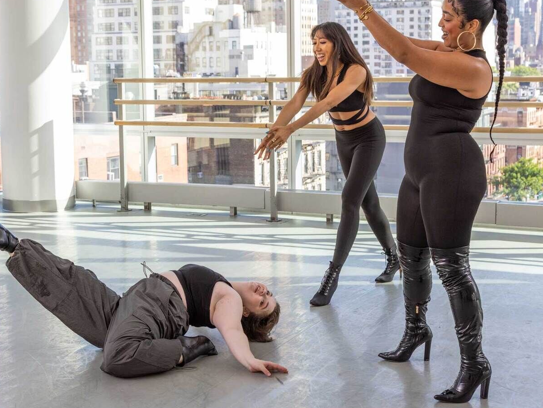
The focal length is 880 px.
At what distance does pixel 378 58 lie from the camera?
23.4 ft

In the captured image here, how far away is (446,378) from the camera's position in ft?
11.3

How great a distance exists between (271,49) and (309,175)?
1.13 m

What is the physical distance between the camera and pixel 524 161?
6728 mm

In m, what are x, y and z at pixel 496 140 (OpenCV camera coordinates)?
(1.69, -0.48, 6.67)

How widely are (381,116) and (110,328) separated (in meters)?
4.00

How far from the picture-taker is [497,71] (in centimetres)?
694

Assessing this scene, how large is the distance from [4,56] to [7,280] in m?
2.69

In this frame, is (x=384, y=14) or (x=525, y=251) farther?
(x=384, y=14)

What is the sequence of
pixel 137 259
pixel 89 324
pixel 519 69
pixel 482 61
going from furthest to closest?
pixel 519 69, pixel 137 259, pixel 89 324, pixel 482 61

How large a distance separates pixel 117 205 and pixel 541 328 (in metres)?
4.46

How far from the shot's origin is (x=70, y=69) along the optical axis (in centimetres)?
744

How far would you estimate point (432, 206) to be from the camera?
10.1 feet

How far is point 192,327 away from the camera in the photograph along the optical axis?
4.16m

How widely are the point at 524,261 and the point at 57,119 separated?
3936 millimetres

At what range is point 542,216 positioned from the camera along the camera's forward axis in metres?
6.31

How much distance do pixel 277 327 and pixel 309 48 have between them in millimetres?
3715

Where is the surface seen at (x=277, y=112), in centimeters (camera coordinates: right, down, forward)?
(5, -74, 711)

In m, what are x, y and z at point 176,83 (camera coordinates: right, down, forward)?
(-0.85, -1.07, 7.76)

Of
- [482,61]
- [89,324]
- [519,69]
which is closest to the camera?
[482,61]

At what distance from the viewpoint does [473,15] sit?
299cm

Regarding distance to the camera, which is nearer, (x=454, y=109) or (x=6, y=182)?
(x=454, y=109)

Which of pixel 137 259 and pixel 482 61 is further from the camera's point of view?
pixel 137 259
